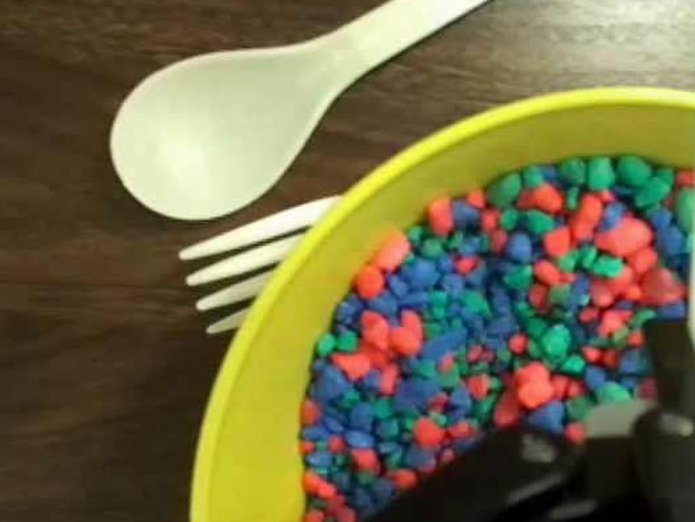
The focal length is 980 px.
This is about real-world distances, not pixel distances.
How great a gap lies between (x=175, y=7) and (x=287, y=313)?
9.4 cm

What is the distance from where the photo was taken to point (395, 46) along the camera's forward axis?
0.245 metres

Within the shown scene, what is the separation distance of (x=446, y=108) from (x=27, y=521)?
0.148 metres

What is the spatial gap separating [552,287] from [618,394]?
32 millimetres

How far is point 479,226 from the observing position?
220 mm

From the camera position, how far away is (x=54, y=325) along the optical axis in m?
0.260

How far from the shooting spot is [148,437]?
0.862 feet

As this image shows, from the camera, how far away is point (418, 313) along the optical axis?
22.5 centimetres

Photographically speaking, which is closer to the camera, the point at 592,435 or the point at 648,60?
the point at 592,435

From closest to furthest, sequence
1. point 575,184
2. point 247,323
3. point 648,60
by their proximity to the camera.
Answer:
point 247,323
point 575,184
point 648,60

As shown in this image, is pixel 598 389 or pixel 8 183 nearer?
pixel 598 389

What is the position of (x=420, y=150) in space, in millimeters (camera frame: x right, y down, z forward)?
(14, -21, 190)

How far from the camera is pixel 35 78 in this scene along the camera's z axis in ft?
0.837

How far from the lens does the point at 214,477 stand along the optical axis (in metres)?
0.197

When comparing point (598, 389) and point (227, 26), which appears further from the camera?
point (227, 26)

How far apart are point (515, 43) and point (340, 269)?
0.086 metres

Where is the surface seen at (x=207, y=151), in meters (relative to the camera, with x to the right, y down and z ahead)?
(-0.033, -0.026, 0.249)

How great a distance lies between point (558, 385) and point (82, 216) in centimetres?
12.4

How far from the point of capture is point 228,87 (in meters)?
0.247

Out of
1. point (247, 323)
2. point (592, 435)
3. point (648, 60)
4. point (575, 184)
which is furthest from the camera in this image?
point (648, 60)

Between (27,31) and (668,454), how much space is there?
0.197 metres

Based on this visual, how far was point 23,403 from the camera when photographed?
0.860ft

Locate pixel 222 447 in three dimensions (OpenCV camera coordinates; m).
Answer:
(-0.024, 0.036, 0.198)
